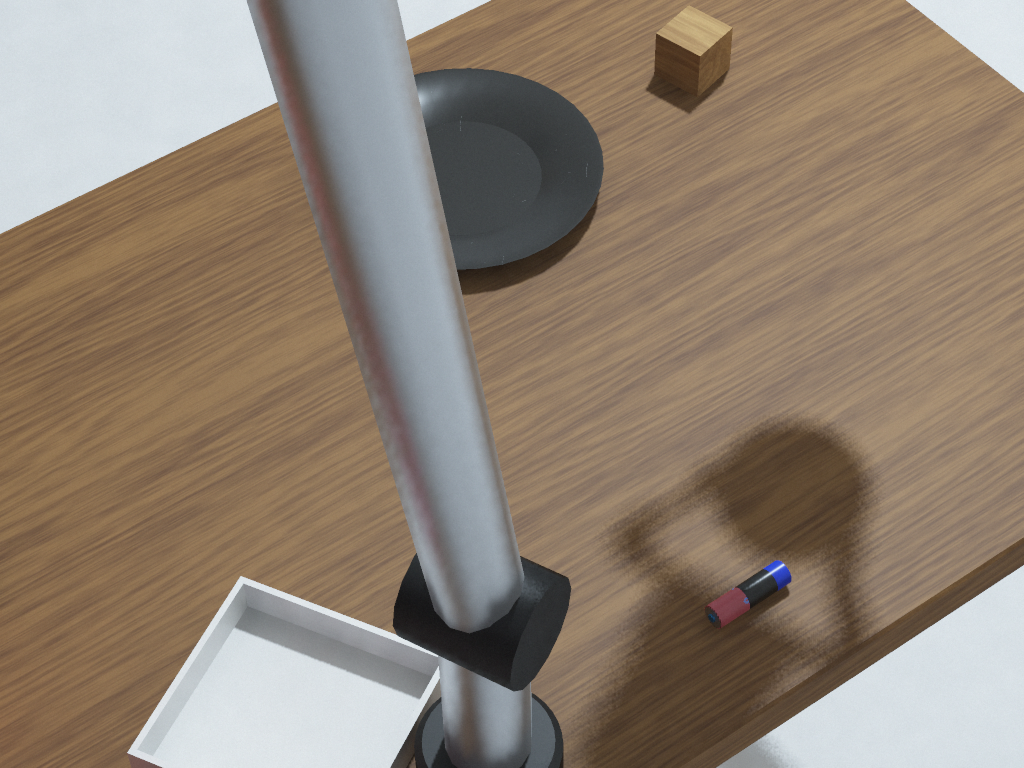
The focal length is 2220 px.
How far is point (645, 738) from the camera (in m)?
1.15
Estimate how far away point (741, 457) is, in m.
1.27
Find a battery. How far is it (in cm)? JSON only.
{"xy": [748, 594], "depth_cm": 119.1}
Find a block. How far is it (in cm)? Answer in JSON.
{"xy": [693, 50], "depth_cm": 143.7}
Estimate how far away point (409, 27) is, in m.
2.45
